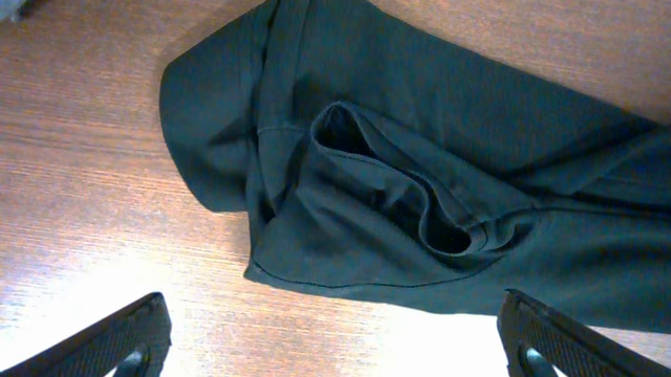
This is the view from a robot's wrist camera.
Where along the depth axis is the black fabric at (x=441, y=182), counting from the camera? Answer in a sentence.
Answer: The black fabric at (x=441, y=182) has a depth from the camera of 23.8 centimeters.
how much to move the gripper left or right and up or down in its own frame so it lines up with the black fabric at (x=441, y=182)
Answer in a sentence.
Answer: The in-plane displacement from the gripper axis to the black fabric at (x=441, y=182) amounts to 7.4 centimeters to the right and 2.8 centimeters down.
